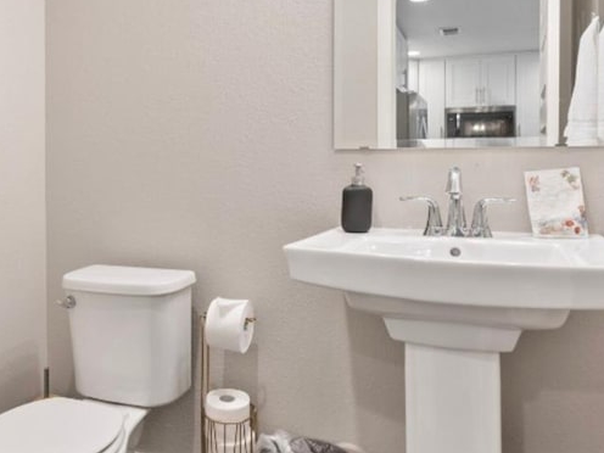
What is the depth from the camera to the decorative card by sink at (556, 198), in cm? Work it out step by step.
Edge pixels: (556, 168), (556, 237)
Physical size parallel to the image plane ~ 16.5 cm
Size in the image = 237 - 168 = 69 px
Focal length ~ 560 px
Distance = focal length * physical size / size in the image = 560 * 16.5 / 69 = 133.9 cm
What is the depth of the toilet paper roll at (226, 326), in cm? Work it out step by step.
Edge pixels: (229, 298), (229, 352)
Physical size parallel to the image plane ~ 14.8 cm
Size in the image = 352 - 298 = 54 px
Distance = focal length * physical size / size in the image = 560 * 14.8 / 54 = 153.5 cm
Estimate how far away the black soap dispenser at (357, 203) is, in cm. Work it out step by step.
Edge pixels: (357, 164), (356, 234)
Physical size parallel to the image plane ~ 18.3 cm
Size in the image = sqrt((357 - 356)**2 + (234 - 164)**2) = 70 px
Distance = focal length * physical size / size in the image = 560 * 18.3 / 70 = 146.4 cm
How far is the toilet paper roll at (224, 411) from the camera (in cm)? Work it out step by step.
Edge pixels: (227, 388), (227, 436)
Physical size parallel to the image plane ~ 13.3 cm
Size in the image = 436 - 388 = 48 px
Distance = focal length * physical size / size in the image = 560 * 13.3 / 48 = 155.2 cm
